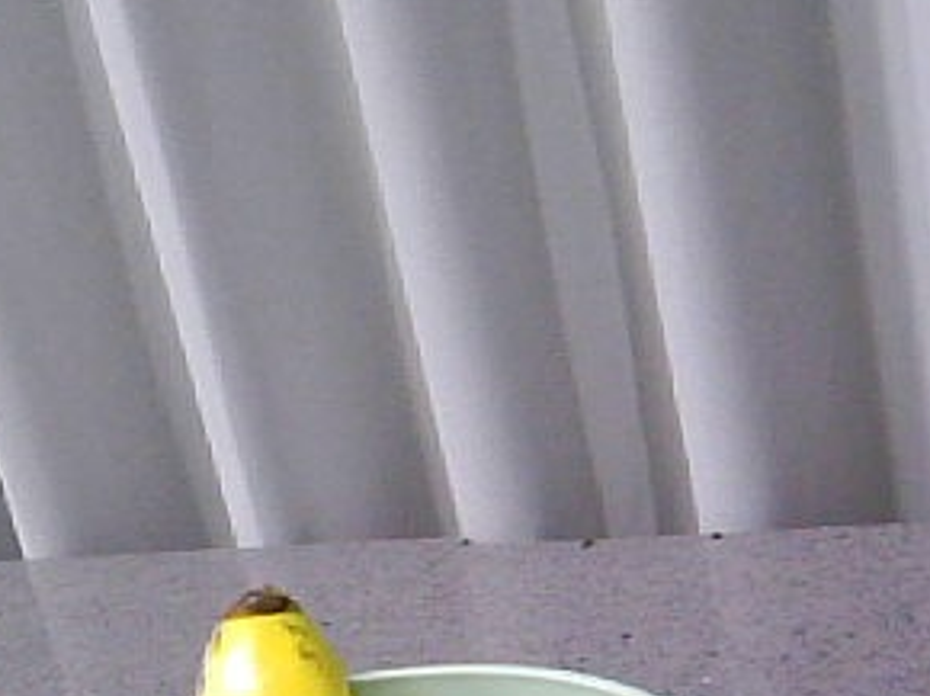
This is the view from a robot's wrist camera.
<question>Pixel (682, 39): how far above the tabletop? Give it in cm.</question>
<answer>22 cm</answer>
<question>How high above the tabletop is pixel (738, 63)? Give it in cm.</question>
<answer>21 cm</answer>
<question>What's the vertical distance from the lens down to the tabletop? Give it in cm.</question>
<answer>24 cm</answer>
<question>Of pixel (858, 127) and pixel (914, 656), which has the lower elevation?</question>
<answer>pixel (914, 656)</answer>
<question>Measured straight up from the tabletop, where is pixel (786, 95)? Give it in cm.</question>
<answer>19 cm</answer>
